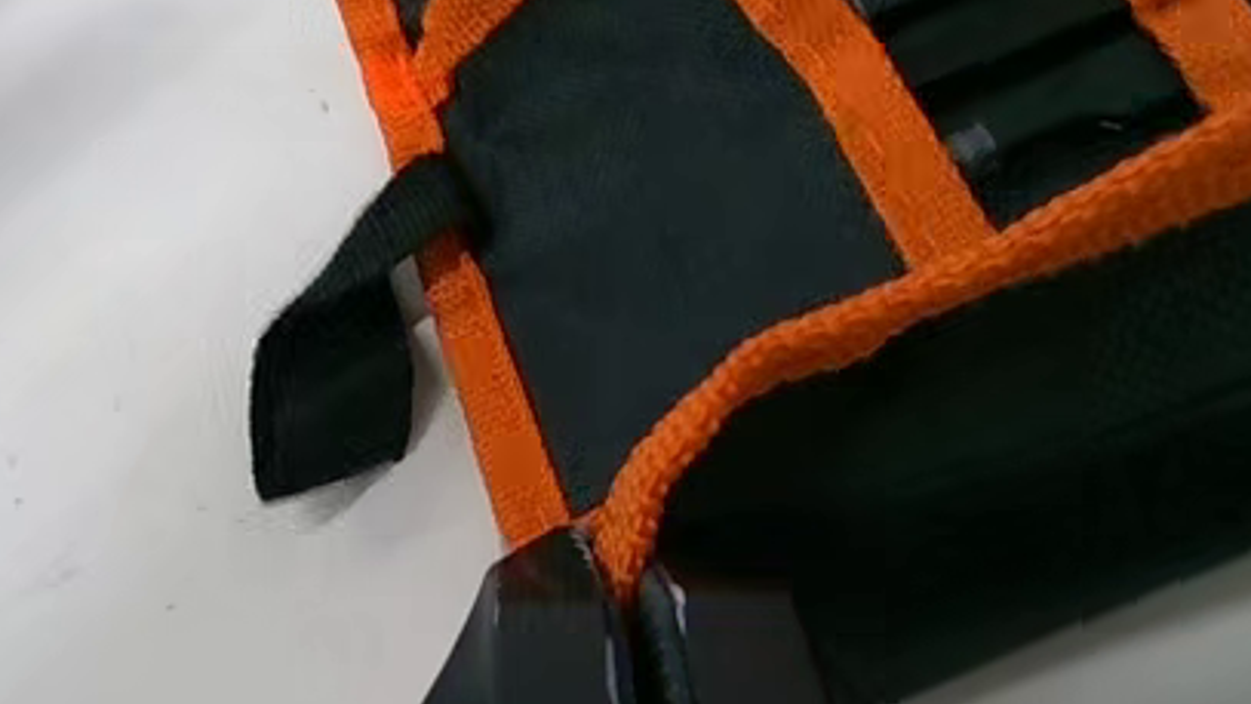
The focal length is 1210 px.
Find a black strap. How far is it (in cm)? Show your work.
Location: (330, 364)
Opposite edges: (303, 491), (401, 171)
Span in pixels = √((401 - 303)² + (491 - 171)²) = 335 px
True span ≈ 4.6 cm
Distance from the camera = focal length × true span / span in pixels = 1210 × 4.6 / 335 = 16.6 cm
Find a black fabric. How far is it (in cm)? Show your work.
Location: (665, 185)
Opposite edges: (496, 290), (788, 70)
Span in pixels = √((788 - 496)² + (290 - 70)²) = 366 px
True span ≈ 4.5 cm
Distance from the camera = focal length × true span / span in pixels = 1210 × 4.5 / 366 = 14.9 cm
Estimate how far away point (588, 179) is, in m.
0.153
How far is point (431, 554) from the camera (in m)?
0.150
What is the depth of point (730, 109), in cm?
14.7
